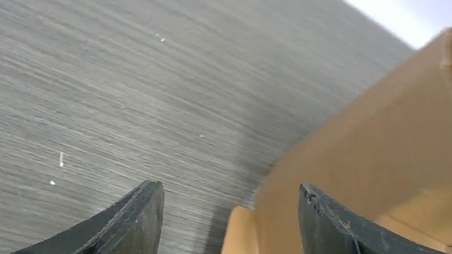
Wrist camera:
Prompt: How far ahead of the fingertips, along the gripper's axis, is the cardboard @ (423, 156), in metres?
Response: 0.029 metres.

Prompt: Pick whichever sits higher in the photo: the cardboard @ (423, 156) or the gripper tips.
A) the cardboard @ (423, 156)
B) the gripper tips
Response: A

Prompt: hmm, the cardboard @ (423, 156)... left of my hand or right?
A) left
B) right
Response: B

